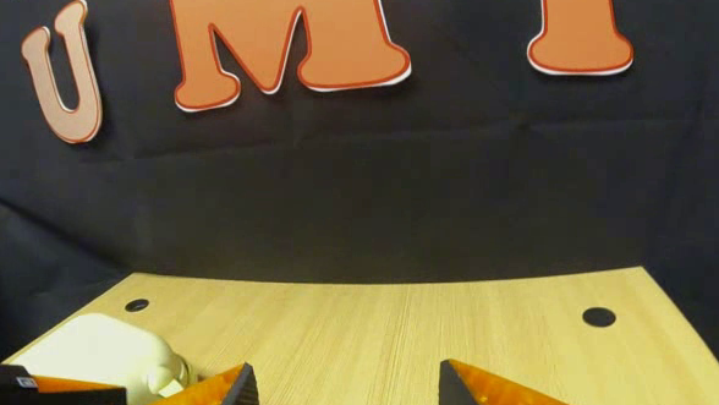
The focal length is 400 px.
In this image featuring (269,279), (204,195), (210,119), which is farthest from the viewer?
(269,279)

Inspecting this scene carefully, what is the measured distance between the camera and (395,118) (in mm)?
511

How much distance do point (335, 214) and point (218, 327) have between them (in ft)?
0.961

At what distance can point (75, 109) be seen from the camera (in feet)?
1.940

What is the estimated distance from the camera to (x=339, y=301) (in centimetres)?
64.4

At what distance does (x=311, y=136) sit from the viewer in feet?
1.791

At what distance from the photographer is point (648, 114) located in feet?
1.417

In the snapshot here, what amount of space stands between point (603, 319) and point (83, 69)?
0.984 meters

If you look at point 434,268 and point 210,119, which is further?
point 434,268

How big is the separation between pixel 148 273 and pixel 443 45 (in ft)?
2.534

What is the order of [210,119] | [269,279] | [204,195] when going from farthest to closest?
[269,279], [204,195], [210,119]

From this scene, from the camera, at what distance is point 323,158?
1.842 ft

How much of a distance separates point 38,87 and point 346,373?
0.854 meters

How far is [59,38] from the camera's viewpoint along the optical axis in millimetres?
530

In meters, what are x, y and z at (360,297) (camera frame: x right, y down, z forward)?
(0.002, 0.184, 0.649)

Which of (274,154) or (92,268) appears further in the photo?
(92,268)

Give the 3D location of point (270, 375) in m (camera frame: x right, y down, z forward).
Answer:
(-0.118, 0.269, 0.482)

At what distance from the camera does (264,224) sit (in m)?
0.644

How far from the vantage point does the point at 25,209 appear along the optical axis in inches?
28.61

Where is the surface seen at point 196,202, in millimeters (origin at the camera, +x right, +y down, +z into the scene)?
(-284, 0, 645)

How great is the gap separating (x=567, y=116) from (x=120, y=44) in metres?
0.703

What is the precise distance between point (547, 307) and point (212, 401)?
555 millimetres

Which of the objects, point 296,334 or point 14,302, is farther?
point 14,302
